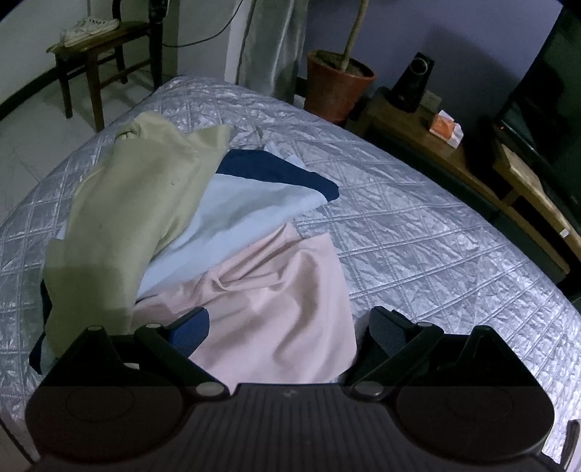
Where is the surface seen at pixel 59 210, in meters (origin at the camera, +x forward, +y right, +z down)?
(0.253, -0.296, -0.046)

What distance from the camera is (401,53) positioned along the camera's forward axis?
0.88m

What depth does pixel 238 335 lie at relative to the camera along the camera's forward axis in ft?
0.73

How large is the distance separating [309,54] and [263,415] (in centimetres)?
98.8

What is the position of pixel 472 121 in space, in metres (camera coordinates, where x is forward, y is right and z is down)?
(0.939, 0.849, -0.574)

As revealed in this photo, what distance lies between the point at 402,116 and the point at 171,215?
0.97 metres

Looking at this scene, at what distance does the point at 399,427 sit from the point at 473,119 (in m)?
1.36

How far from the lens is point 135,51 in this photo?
113.6 cm

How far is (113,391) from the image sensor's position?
0.168ft

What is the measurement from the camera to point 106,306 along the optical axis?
137 mm

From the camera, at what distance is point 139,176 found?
188 millimetres

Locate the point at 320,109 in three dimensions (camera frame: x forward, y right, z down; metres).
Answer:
(0.857, 0.110, -0.479)

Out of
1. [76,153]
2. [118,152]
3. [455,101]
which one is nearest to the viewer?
[118,152]

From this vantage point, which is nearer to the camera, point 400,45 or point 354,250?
point 354,250

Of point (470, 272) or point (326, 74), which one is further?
point (326, 74)

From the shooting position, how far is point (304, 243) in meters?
0.25

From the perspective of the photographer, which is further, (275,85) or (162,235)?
(275,85)

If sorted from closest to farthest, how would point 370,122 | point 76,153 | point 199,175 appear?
point 199,175 < point 76,153 < point 370,122

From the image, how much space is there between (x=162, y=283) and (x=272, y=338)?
0.11 metres

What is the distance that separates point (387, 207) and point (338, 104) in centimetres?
62.9

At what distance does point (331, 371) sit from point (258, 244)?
0.14 meters

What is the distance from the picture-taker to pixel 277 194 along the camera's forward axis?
287 mm

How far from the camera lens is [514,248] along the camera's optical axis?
0.41 meters
